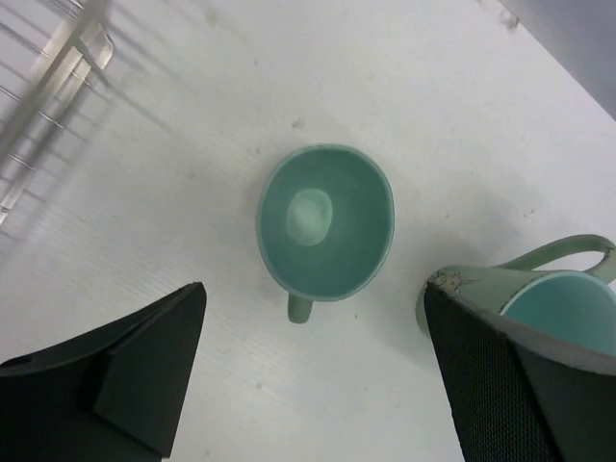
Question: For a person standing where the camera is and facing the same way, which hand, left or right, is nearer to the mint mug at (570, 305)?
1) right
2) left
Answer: 1

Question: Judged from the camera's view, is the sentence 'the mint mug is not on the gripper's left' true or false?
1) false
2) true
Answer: 2

